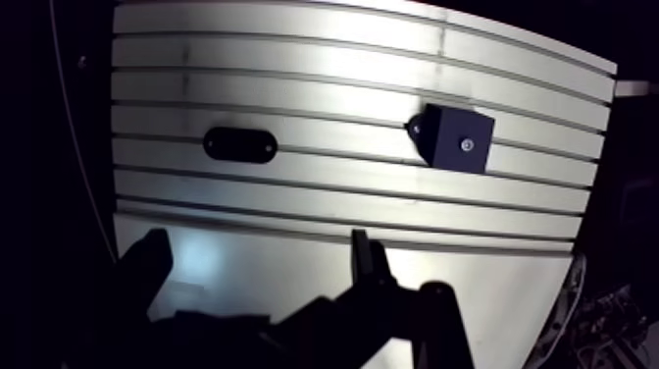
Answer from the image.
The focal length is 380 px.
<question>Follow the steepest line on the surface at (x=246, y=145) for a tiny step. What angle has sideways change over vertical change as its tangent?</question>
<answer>68°</answer>
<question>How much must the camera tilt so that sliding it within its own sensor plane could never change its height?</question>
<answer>17°</answer>
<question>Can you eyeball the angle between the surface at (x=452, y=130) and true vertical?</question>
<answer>89°</answer>
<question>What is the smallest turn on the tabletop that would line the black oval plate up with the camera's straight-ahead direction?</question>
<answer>79°</answer>
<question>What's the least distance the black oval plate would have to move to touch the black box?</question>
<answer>0.178m</answer>
